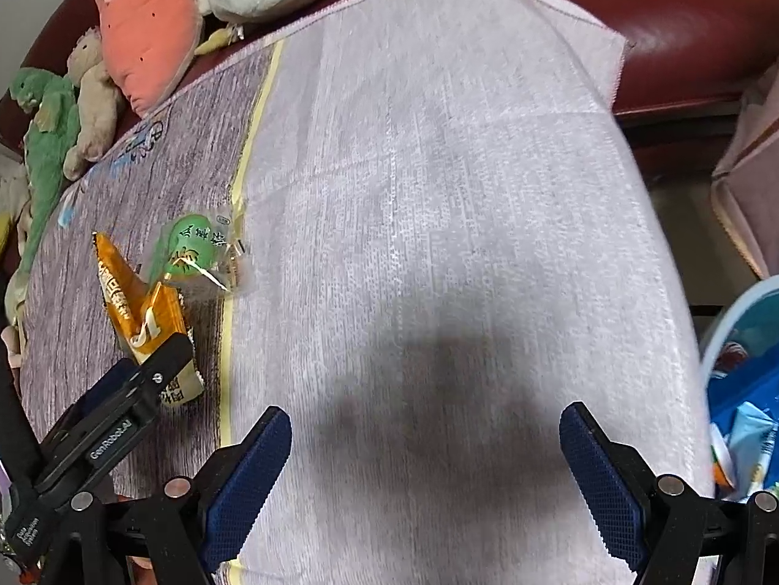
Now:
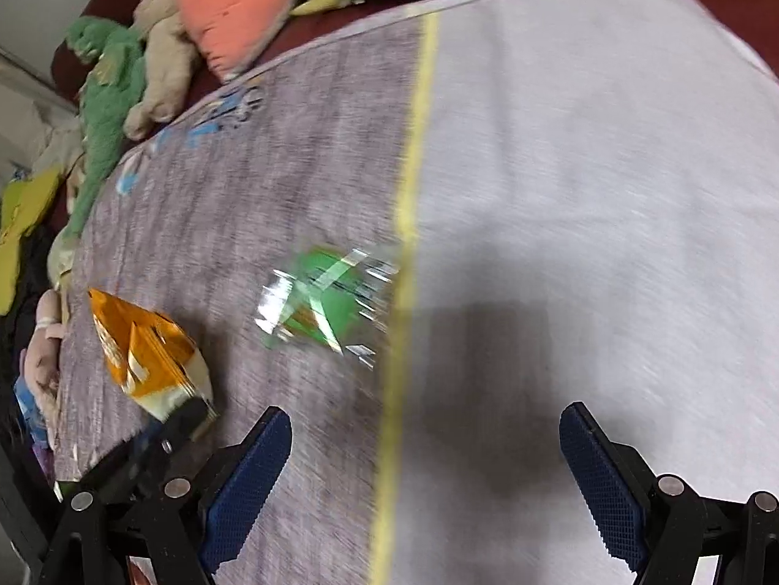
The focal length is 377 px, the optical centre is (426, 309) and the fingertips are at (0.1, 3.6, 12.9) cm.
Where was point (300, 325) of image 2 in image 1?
[178, 268]
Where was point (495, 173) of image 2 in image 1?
[294, 150]
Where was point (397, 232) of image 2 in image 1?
[230, 206]
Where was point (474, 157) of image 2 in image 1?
[284, 142]
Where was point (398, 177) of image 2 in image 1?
[236, 169]
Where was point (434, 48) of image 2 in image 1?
[275, 69]
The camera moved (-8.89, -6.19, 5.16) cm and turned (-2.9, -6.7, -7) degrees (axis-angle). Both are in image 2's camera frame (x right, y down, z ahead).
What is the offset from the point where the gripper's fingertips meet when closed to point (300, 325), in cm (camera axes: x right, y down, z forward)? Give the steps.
Same point in image 1: (178, 268)
Lens distortion: too large to triangulate
Depth: about 17.7 cm
Right of the camera: about -6.2 cm
Down from the camera: about 0.8 cm
From the fingertips = (right, down, depth) - fingertips = (-6.2, 0.8, 17.7) - (0.1, 3.6, 12.9) = (-6.3, -2.8, 4.8) cm
Between the fingers? no
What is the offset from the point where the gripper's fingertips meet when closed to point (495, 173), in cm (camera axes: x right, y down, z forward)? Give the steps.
Same point in image 1: (294, 150)
Lens distortion: too large to triangulate
Depth: about 19.6 cm
Right of the camera: about 3.8 cm
Down from the camera: about -7.5 cm
From the fingertips = (right, down, depth) - fingertips = (3.8, -7.5, 19.6) - (0.1, 3.6, 12.9) = (3.7, -11.1, 6.7) cm
Between the fingers? no
